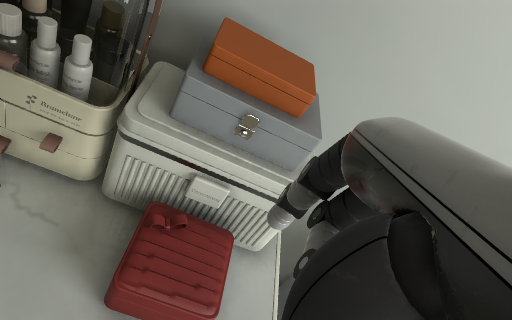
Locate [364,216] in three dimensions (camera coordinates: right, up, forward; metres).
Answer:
(0.063, -0.033, 0.198)

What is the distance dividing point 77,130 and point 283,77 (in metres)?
0.274

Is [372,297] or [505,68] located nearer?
[372,297]

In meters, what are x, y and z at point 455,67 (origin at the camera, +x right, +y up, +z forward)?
(0.314, 0.145, 0.533)

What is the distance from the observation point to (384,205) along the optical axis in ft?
0.394

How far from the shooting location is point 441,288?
3.30 inches

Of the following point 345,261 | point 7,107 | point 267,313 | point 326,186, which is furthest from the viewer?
point 267,313

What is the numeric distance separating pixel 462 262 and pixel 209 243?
409 mm

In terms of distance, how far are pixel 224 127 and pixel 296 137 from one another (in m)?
0.093

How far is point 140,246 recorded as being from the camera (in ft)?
1.363

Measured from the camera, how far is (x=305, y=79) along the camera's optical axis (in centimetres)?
43.5

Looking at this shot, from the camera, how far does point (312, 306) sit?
4.12 inches

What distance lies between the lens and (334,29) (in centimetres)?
51.2

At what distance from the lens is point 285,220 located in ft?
0.856

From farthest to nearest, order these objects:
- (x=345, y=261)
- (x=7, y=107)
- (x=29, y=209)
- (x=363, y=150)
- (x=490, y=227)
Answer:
(x=29, y=209)
(x=7, y=107)
(x=363, y=150)
(x=345, y=261)
(x=490, y=227)

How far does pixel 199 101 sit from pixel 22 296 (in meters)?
0.301

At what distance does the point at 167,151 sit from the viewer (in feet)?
1.420

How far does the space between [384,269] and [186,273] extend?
36.4cm

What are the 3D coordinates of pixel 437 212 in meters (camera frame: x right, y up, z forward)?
(0.049, -0.014, 0.092)

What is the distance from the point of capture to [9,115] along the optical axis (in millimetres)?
431

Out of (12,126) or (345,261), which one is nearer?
(345,261)

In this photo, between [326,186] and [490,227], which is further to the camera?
[326,186]
